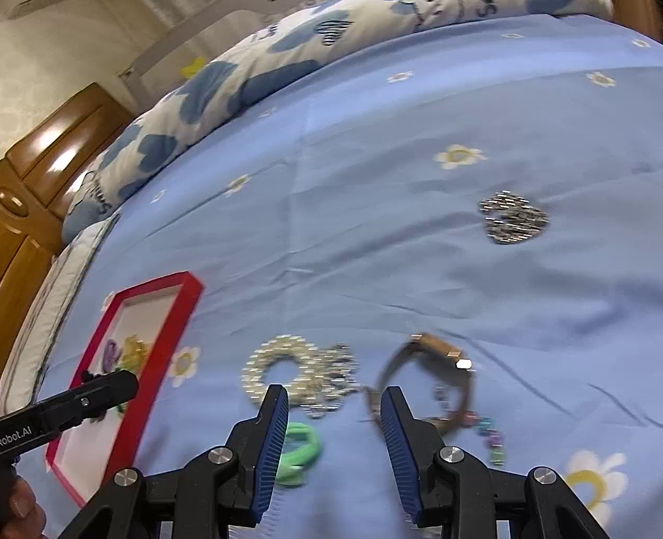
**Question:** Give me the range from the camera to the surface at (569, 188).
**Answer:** 20.9 cm

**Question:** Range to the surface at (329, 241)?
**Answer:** 29.2 cm

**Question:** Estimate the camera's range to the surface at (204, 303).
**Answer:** 33.0 cm

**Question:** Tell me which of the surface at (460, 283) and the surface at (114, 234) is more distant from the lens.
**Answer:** the surface at (114, 234)

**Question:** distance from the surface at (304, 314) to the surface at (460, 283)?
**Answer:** 12.1 cm

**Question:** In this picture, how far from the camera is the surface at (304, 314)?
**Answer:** 25.2 cm

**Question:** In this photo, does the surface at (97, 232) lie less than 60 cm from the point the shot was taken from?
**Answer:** no

